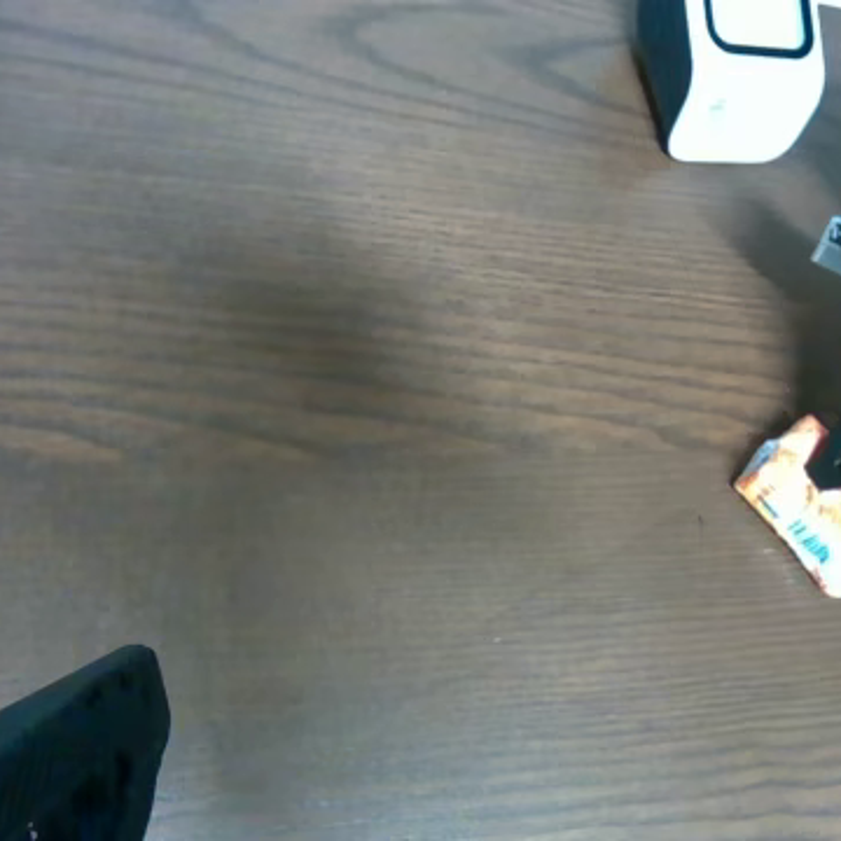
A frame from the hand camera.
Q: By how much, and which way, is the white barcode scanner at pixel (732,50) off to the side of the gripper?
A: For the white barcode scanner at pixel (732,50): 11 cm to the right.
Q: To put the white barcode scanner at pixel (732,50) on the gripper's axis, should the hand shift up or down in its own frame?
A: In the end effector's frame, the vertical direction toward the white barcode scanner at pixel (732,50) is up.
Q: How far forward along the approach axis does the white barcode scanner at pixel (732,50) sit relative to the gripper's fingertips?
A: Roughly 38 cm ahead of the tips.
